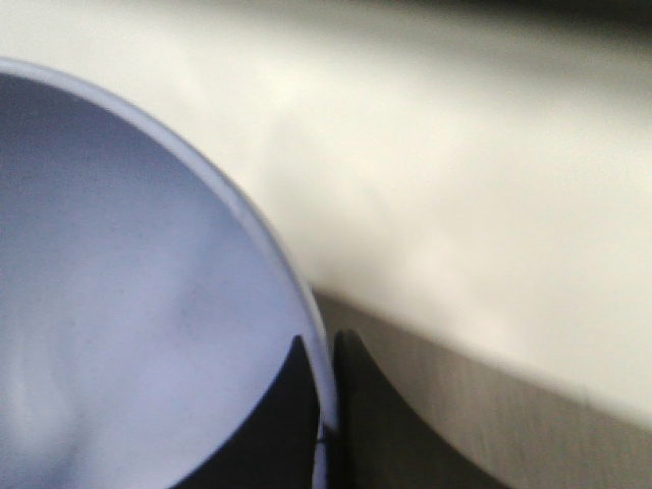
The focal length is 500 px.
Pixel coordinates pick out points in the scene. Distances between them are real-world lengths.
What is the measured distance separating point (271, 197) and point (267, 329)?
1.073 feet

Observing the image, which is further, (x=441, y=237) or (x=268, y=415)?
(x=441, y=237)

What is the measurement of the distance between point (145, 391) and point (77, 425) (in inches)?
0.90

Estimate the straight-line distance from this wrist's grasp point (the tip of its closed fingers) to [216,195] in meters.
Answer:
0.056

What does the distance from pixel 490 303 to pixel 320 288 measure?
0.158 metres

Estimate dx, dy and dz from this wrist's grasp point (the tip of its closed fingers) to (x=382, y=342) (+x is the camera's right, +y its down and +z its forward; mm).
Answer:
(45, 64, 320)

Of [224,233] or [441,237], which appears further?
[441,237]

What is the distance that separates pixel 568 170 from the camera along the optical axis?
1.052ft

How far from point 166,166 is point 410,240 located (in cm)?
30.4

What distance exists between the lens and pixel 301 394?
8.5 cm

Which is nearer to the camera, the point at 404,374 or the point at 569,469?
the point at 569,469

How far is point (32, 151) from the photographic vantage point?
0.130 m

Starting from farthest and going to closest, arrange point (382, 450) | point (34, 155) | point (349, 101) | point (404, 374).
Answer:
1. point (404, 374)
2. point (349, 101)
3. point (34, 155)
4. point (382, 450)

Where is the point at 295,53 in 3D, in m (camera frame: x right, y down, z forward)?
(-0.024, -0.129, 0.358)

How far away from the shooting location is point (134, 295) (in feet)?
0.487

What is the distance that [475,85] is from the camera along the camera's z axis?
0.315 meters

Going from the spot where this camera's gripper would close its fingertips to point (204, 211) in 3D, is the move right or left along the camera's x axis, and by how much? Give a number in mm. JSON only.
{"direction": "left", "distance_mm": 36}

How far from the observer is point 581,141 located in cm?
30.7

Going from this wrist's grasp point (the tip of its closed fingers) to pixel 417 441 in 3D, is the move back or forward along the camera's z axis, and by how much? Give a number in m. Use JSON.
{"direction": "back", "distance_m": 0.046}

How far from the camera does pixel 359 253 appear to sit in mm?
453

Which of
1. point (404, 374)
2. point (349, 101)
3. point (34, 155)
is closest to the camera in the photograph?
point (34, 155)

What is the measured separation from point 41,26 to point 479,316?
470mm

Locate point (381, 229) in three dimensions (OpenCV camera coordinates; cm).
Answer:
(4.4, -0.4, 42.3)

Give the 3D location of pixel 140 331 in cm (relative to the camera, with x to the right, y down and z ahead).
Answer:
(-5.6, 2.9, 14.9)

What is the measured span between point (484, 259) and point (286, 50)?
21.7 centimetres

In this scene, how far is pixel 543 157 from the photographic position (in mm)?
323

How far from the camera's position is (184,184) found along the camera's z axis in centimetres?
13.6
